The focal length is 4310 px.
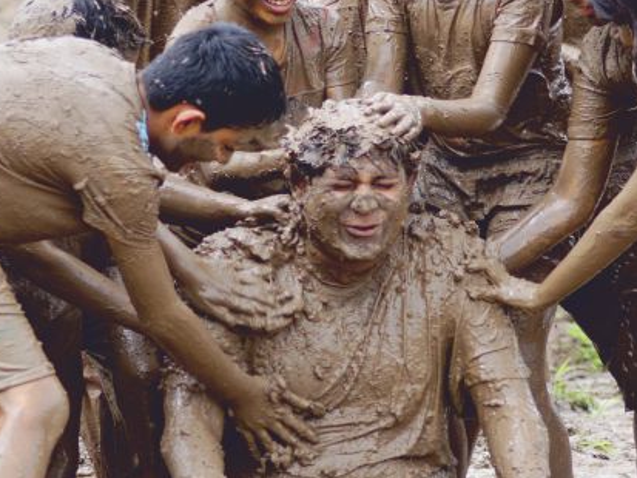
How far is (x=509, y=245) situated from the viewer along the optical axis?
13.9 meters

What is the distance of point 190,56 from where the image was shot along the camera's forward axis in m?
12.2

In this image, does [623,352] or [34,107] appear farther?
[623,352]

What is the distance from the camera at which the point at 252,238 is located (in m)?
13.8

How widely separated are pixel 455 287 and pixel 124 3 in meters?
2.39

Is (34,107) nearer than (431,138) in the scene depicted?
Yes

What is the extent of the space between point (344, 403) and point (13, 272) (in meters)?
1.13

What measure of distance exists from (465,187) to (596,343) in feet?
3.56

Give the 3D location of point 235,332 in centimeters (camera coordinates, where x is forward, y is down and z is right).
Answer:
(1353, 29, -26)

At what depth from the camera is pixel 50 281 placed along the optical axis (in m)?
13.4

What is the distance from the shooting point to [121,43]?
1371 cm

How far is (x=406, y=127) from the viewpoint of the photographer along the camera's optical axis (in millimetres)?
13164

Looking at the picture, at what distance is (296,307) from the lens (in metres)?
13.6

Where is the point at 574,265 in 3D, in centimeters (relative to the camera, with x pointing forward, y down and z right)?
(1325, 8, 79)

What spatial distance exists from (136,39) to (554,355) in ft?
34.0

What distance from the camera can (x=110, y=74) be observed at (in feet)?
40.2

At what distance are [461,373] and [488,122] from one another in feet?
2.67

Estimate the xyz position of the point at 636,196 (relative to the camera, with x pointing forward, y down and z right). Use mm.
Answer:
(12785, -126, 943)

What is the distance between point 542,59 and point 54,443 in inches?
107

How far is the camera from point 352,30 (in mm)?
14411
